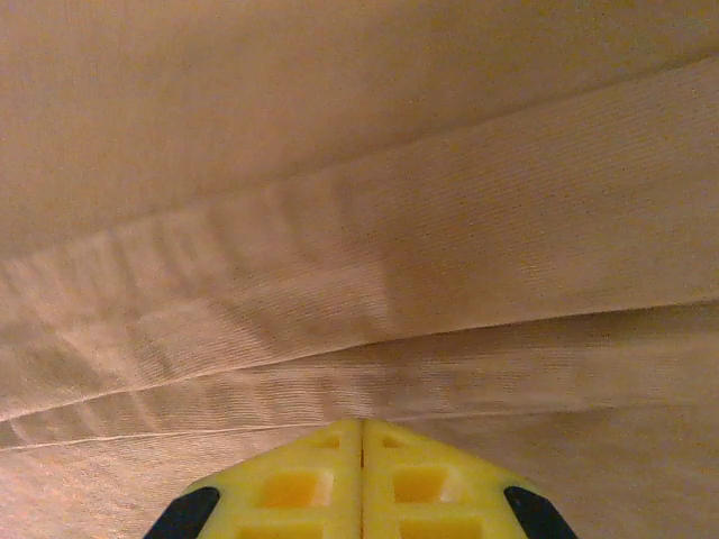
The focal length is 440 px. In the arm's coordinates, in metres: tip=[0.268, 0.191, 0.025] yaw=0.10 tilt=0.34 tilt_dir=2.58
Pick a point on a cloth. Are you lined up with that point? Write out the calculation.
Cloth: pixel (337, 168)
Going straight down, the gripper lands at: (376, 410)
Gap right in the picture ≈ -0.008 m
Gap up in the picture ≈ 0.056 m
Picture right, in the arm's axes = (cos(yaw), sin(yaw)) = (cos(0.10), sin(0.10)) = (0.995, 0.100)
Picture up, in the arm's axes = (-sin(yaw), cos(yaw)) = (-0.100, 0.995)
Move = gap right × picture right + gap up × picture up = -0.008 × (0.995, 0.100) + 0.056 × (-0.100, 0.995) = (-0.014, 0.055) m
Goal = tip + move = (0.268, 0.191) + (-0.014, 0.055) = (0.254, 0.246) m
Length of the move = √((-0.014)² + 0.055²) = 0.057 m
Lined up (within 0.02 m)? 0.057 ≥ 0.02, so no
